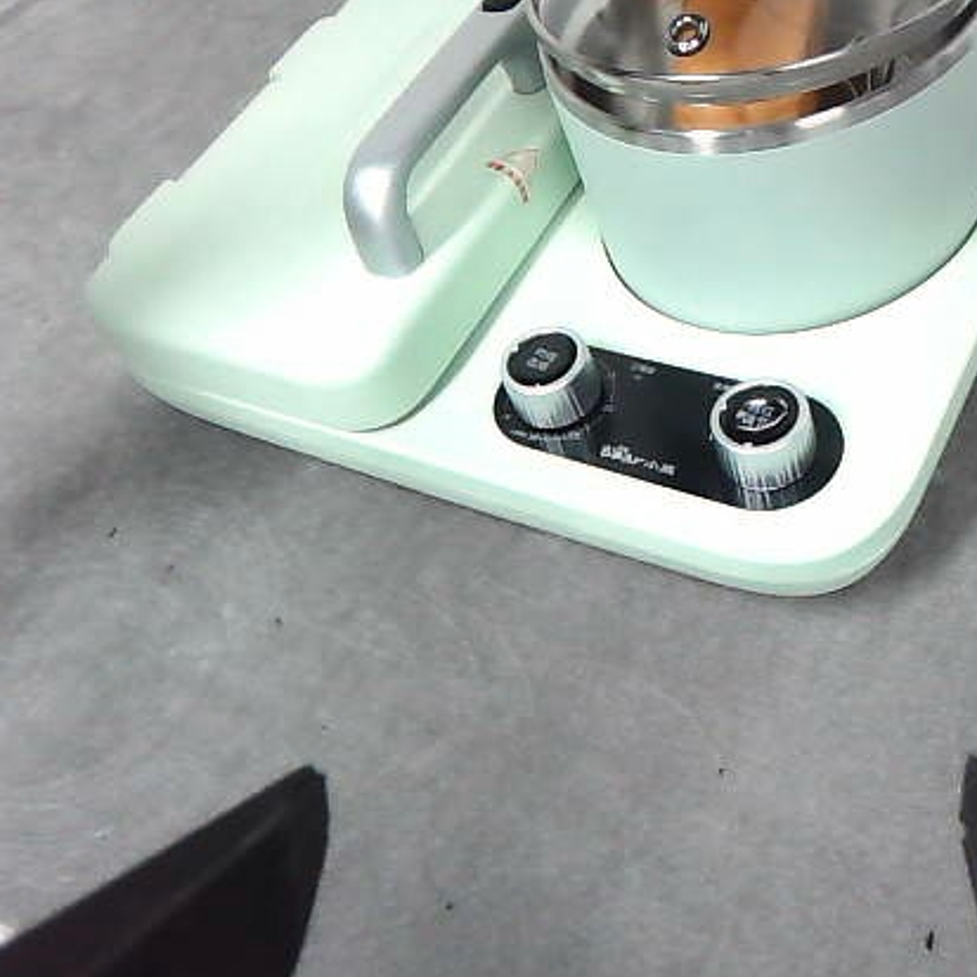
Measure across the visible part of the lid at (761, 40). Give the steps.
Physical size ~ 12.3 cm
Edge pixels: (542, 40), (930, 40)
Apparent size = 930 - 542 = 388 px
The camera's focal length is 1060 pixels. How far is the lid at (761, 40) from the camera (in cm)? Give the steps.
Depth = focal length * physical size / apparent size = 1060 * 12.3 / 388 = 33.6 cm
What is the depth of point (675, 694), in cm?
38.1
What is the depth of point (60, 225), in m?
0.631
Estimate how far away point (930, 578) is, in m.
0.383
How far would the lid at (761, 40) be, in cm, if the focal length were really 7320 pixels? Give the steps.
Depth = focal length * physical size / apparent size = 7320 * 12.3 / 388 = 232.1 cm
